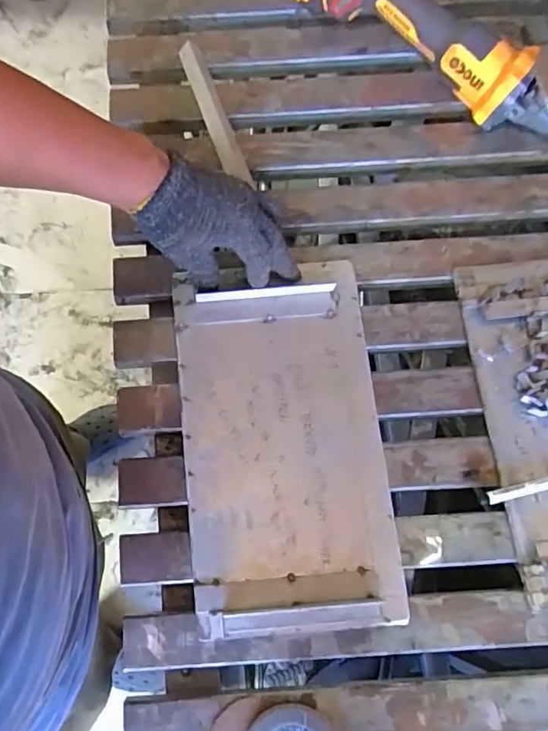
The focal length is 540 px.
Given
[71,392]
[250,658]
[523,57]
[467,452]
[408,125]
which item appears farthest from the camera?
[71,392]

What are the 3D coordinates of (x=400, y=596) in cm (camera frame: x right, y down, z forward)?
(11.8, 22.3, 51.7)

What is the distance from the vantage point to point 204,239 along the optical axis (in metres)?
0.512

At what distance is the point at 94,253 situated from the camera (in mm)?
1545

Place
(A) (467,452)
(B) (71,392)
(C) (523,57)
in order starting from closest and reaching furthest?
(A) (467,452) → (C) (523,57) → (B) (71,392)

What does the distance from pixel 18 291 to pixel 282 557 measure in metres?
1.278

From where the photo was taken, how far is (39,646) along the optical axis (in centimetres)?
28.8

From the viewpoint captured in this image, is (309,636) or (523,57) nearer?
(309,636)

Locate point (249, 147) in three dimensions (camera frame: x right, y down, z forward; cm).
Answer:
(-3.3, -25.3, 66.6)

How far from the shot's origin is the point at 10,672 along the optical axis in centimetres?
26.1

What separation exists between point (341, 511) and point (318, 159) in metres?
0.404

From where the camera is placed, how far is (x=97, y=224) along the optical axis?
151.1 cm

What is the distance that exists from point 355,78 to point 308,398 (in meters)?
0.402

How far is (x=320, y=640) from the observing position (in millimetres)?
499

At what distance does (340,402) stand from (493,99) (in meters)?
0.372

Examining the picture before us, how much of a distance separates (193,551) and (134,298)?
0.282m

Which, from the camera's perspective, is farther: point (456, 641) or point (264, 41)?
point (264, 41)

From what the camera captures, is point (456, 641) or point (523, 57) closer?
point (456, 641)

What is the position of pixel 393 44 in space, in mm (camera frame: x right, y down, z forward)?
(137, -381, 714)

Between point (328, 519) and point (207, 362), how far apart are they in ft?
0.673

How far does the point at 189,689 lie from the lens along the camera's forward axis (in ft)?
1.615

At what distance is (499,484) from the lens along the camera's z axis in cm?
56.7

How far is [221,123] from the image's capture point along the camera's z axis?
0.675 metres
